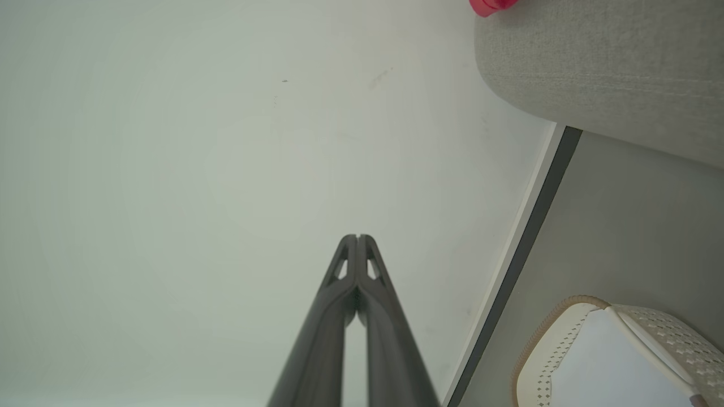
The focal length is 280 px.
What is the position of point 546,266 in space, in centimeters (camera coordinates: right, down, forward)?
(44.3, 10.1, 63.6)

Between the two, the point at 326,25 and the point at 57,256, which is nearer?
the point at 326,25

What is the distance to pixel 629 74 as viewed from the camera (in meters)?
0.164

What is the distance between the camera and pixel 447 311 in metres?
0.775

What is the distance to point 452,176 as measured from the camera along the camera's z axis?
586 mm

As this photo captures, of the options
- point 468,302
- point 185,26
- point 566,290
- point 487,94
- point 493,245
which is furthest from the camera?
point 468,302

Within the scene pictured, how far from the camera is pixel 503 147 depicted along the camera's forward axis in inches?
22.21

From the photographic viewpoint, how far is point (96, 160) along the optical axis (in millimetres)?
514

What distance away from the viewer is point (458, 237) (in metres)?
0.661

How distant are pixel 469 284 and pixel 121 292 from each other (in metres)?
0.885

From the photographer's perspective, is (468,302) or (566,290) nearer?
(566,290)

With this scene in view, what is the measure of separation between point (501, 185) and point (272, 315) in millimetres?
657

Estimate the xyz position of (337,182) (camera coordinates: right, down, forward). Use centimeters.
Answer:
(-4.6, -8.8, 57.7)

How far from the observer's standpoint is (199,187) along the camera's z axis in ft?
1.839

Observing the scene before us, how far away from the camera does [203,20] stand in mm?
432

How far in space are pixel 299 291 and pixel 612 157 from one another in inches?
28.59

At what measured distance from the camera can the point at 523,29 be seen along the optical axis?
0.795ft

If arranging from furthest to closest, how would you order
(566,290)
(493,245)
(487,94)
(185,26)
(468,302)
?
(468,302), (493,245), (566,290), (487,94), (185,26)

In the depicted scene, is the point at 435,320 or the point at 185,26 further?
the point at 435,320

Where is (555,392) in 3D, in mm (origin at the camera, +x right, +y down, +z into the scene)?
(370, 318, 494)

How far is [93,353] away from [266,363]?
0.493 metres

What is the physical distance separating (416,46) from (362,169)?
0.238m

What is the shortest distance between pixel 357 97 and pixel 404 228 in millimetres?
297
